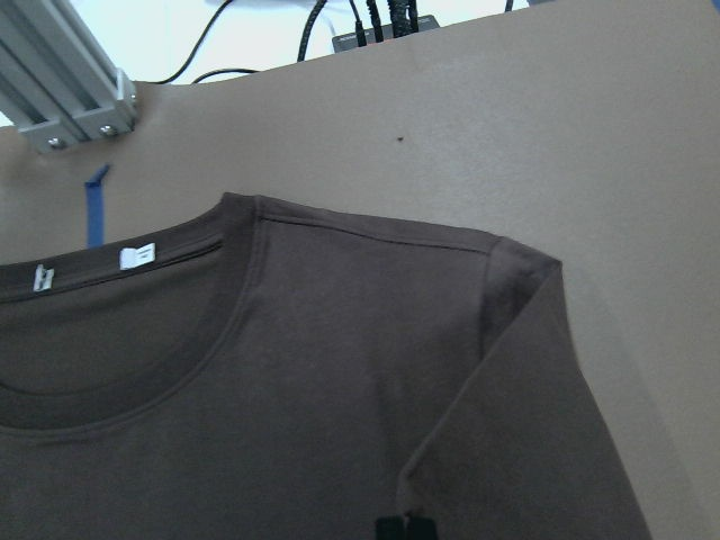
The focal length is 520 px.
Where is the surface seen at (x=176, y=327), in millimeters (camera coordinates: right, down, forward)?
(-97, 31, 273)

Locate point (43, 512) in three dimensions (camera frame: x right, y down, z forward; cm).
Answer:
(-14.8, 11.4, 24.1)

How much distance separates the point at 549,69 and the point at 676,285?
0.488 ft

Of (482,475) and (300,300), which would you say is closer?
(482,475)

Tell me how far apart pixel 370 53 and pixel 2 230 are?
250mm

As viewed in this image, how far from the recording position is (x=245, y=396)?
0.835 ft

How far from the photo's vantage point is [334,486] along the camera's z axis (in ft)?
0.765

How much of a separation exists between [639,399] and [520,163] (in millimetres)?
136

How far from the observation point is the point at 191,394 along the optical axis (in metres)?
0.258

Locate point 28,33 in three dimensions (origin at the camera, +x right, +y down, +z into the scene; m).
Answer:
(-0.165, -0.117, 0.257)

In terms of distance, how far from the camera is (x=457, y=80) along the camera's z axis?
0.320 m

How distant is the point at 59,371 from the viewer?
27.0 centimetres

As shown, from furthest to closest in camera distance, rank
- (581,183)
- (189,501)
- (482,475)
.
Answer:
(581,183)
(189,501)
(482,475)

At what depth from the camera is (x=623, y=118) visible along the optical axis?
0.970 feet

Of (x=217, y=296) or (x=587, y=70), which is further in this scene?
(x=587, y=70)

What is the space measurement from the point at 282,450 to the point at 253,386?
0.034 meters

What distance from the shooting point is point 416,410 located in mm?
243

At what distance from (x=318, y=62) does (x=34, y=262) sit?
0.210m

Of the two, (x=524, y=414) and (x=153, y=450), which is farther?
(x=153, y=450)

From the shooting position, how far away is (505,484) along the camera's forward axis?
213 millimetres

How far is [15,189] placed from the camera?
320mm

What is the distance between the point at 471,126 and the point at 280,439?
0.202 meters

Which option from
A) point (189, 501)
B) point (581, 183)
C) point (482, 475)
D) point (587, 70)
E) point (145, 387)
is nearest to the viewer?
point (482, 475)
